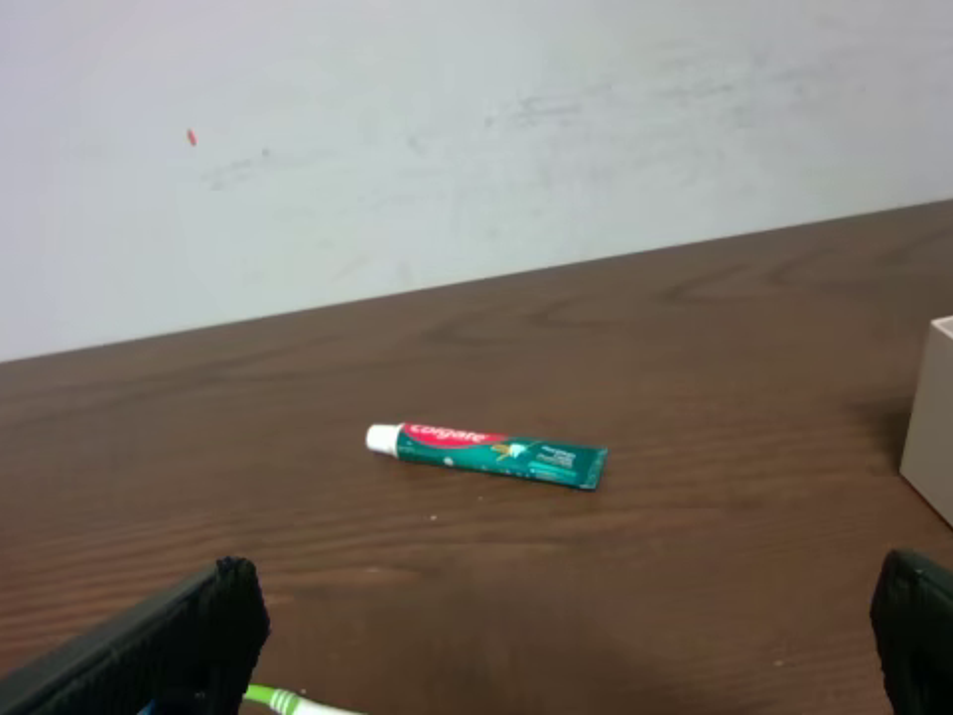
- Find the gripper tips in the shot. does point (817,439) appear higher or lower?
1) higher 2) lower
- 1
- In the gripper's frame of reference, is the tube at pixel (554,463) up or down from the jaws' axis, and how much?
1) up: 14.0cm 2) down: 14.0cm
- 2
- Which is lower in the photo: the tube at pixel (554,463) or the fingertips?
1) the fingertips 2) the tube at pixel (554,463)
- 1
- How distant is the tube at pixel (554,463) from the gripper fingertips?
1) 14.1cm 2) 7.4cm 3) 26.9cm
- 3
